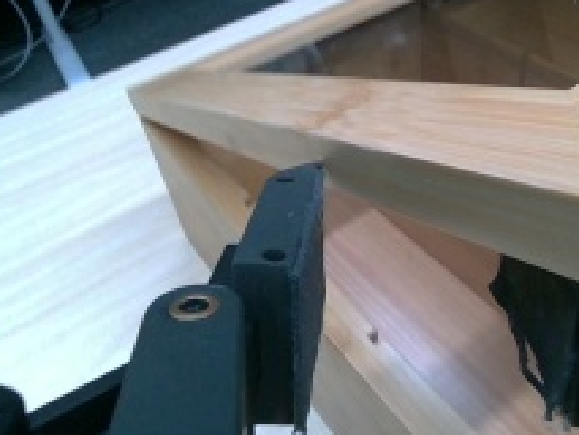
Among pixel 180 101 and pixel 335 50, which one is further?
pixel 335 50

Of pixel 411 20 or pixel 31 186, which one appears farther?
pixel 31 186

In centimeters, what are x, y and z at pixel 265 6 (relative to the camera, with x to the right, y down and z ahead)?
(-7.8, -70.7, 195.7)

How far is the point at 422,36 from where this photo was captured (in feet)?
0.951

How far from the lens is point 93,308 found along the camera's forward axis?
284 millimetres

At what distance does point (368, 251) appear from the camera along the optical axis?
0.278 meters

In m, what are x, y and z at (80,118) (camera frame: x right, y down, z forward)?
(-0.138, -0.067, 0.409)

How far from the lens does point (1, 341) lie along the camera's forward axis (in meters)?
0.279

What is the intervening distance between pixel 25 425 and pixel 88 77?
1.739 m

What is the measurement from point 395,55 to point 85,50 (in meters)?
1.792

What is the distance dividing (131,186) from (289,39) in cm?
13.7

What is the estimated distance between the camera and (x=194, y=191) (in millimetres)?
232

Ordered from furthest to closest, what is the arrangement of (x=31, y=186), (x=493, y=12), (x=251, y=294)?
1. (x=31, y=186)
2. (x=493, y=12)
3. (x=251, y=294)

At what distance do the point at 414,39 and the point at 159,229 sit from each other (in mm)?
164

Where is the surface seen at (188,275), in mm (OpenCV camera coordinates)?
(-46, 27, 289)

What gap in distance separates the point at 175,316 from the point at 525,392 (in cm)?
18.0

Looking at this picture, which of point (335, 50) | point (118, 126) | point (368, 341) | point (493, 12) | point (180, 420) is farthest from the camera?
point (118, 126)

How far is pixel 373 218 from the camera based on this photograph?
0.960ft

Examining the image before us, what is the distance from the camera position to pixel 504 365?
0.222 m

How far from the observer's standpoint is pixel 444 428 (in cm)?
13.2

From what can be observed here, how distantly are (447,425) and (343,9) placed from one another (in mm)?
202

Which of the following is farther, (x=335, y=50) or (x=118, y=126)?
(x=118, y=126)

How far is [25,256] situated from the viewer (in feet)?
1.042
